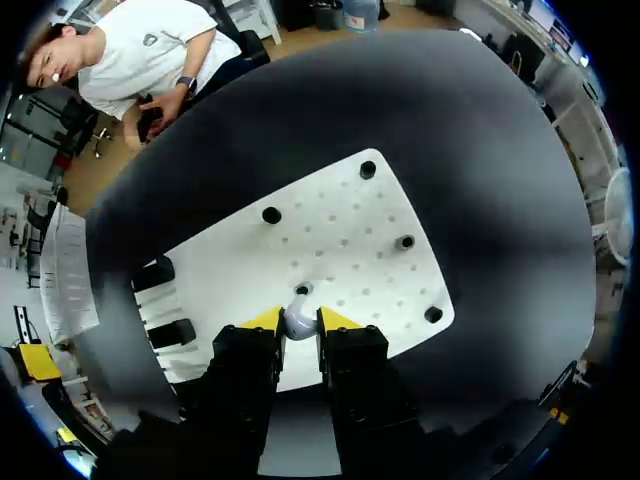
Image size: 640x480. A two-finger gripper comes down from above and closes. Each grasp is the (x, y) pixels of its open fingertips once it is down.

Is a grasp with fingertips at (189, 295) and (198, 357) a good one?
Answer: Yes

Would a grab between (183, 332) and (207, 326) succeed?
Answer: Yes

